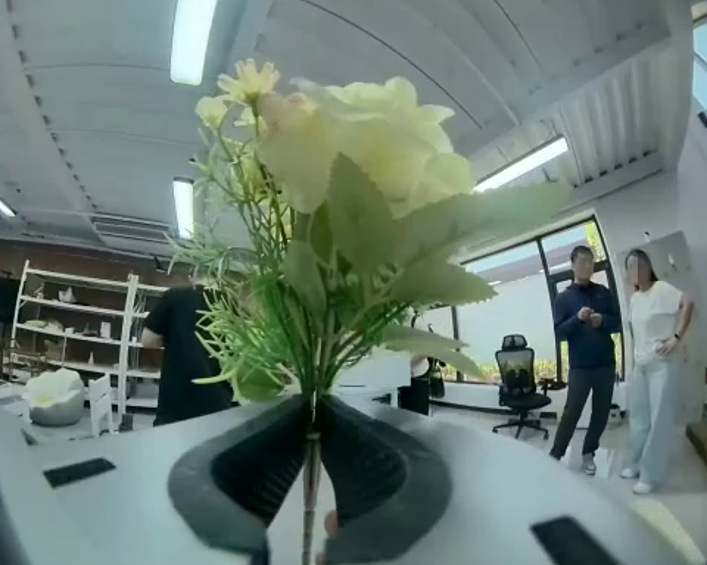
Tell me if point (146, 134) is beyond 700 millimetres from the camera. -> Yep
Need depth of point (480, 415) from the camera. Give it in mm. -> 2763 millimetres
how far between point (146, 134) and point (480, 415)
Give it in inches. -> 201.3 inches
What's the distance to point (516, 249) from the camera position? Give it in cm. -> 318.0 centimetres
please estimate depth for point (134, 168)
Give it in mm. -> 1539 millimetres
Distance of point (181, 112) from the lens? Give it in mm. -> 1201 millimetres
